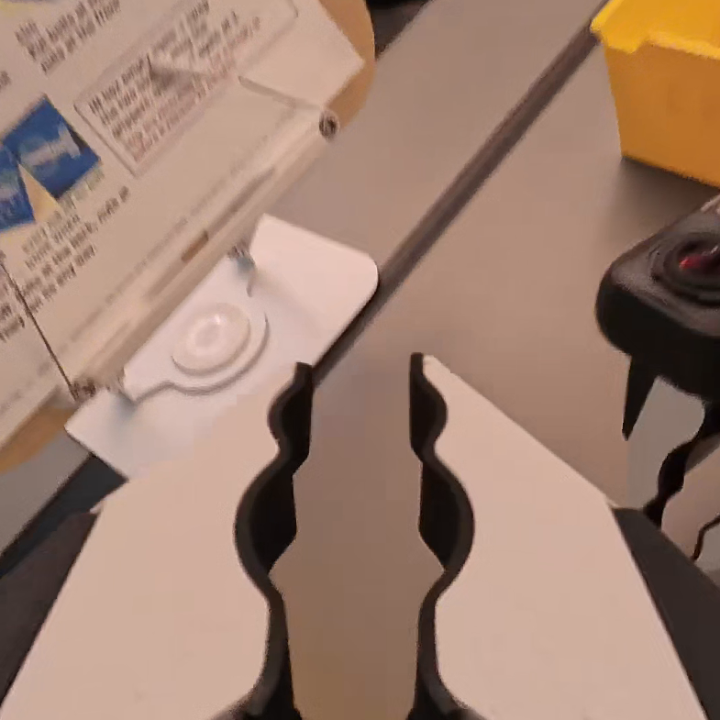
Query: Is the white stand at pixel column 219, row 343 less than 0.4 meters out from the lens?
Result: No.
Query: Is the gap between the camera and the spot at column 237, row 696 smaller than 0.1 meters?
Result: Yes.
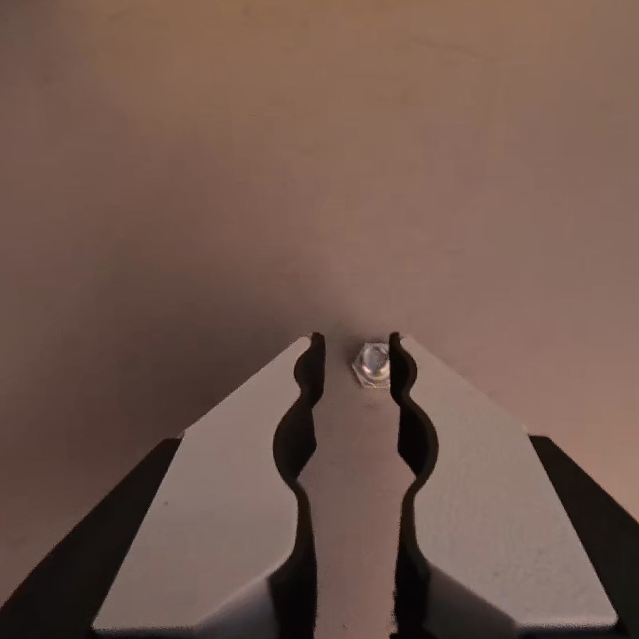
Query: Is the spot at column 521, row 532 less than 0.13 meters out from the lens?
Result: Yes.
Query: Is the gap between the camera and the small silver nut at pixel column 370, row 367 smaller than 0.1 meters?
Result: No.
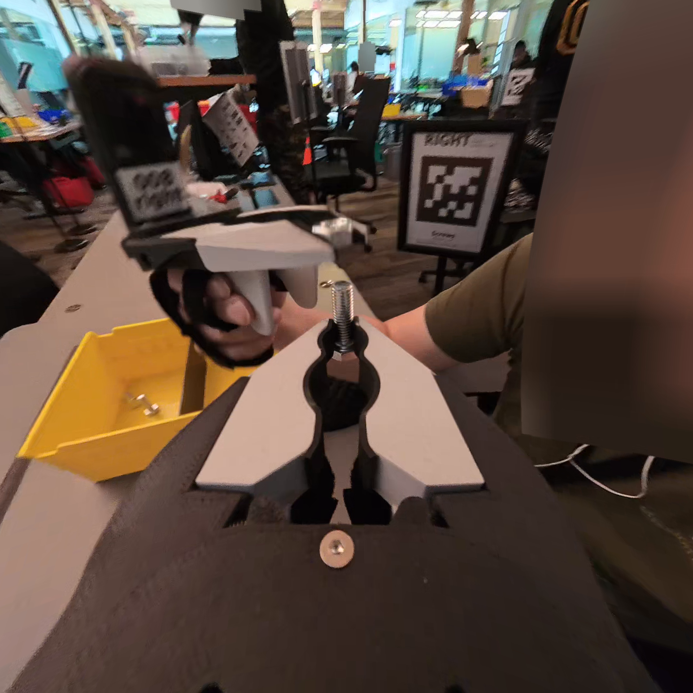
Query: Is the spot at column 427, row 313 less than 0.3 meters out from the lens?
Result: No.
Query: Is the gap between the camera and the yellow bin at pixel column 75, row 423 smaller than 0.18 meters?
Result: No.
